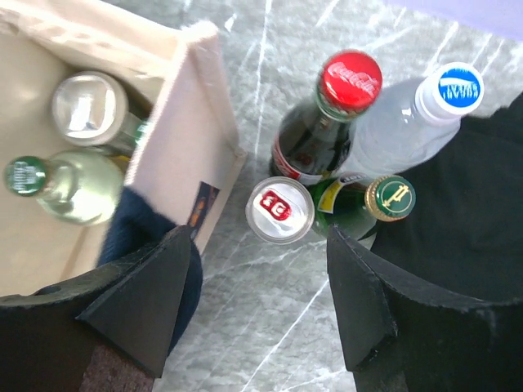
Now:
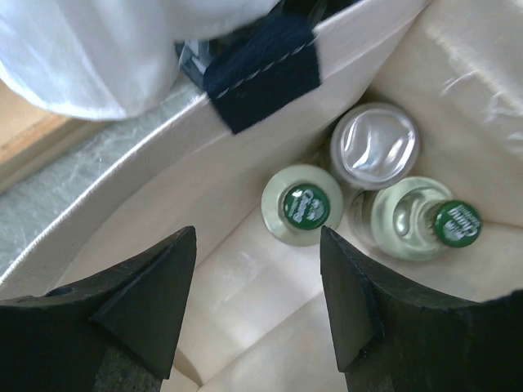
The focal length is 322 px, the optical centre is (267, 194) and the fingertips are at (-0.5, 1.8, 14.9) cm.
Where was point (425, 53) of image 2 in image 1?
out of view
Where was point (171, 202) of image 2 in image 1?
out of view
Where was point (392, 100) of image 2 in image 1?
[86, 67]
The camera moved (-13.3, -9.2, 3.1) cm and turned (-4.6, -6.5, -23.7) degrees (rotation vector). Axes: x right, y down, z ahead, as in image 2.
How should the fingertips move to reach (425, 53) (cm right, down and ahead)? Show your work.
Match in image 1: out of view, so can't triangulate
Estimated depth ≈ 13.1 cm
Right of the camera = (x - centre x) * depth / focal length = (425 - 267) * 13.1 / 322 = 6.4 cm
Down from the camera = (y - centre y) * depth / focal length = (53 - 194) * 13.1 / 322 = -5.7 cm
Offset = (right, down, depth) - fingertips = (6.4, -5.7, 13.1) - (-0.5, 1.8, 14.9) = (6.9, -7.5, -1.8) cm
Between the fingers? no
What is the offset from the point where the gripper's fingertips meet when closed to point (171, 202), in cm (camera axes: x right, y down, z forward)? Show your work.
Match in image 1: out of view, so can't triangulate
Estimated depth ≈ 16.0 cm
Right of the camera = (x - centre x) * depth / focal length = (171 - 267) * 16.0 / 322 = -4.8 cm
Down from the camera = (y - centre y) * depth / focal length = (202 - 194) * 16.0 / 322 = 0.4 cm
Offset = (right, down, depth) - fingertips = (-4.8, 0.4, 16.0) - (-0.5, 1.8, 14.9) = (-4.3, -1.4, 1.1) cm
Between the fingers? no
